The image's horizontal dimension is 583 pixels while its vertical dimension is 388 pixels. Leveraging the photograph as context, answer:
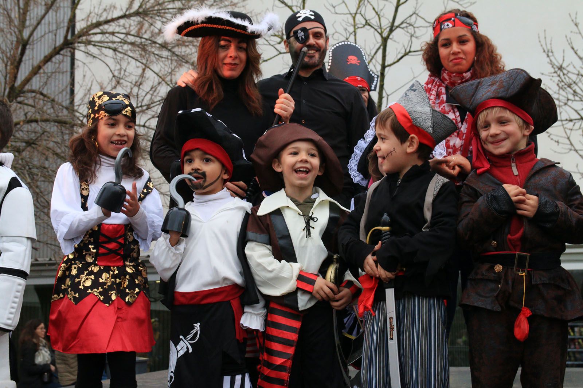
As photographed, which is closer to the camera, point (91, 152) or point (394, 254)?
point (394, 254)

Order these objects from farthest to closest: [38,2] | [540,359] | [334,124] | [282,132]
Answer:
1. [38,2]
2. [334,124]
3. [282,132]
4. [540,359]

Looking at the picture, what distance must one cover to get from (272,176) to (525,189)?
1.35m

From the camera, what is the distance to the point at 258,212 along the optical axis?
3695 millimetres

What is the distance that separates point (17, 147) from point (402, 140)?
340 inches

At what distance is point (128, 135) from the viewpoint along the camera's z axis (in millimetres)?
4035

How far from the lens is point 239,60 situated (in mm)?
4348

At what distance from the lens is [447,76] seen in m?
4.20

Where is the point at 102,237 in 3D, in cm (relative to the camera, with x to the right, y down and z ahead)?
(-103, 24, 381)

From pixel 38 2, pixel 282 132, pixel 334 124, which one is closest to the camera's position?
pixel 282 132

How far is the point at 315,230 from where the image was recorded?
3691 mm

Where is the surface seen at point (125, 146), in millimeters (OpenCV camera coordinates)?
(-959, -274, 4059)

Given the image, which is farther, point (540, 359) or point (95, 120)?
point (95, 120)

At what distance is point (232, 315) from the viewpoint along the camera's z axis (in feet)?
11.7

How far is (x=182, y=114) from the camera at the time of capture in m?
3.79

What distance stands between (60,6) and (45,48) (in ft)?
4.61

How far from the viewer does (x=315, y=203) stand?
375 cm

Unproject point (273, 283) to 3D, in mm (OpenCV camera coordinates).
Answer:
(-91, 451, 3543)

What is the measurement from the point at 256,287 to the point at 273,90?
5.22 feet

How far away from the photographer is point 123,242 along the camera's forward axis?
3848 millimetres

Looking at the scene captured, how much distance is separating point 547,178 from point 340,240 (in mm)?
1044

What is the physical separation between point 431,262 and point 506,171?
626 millimetres
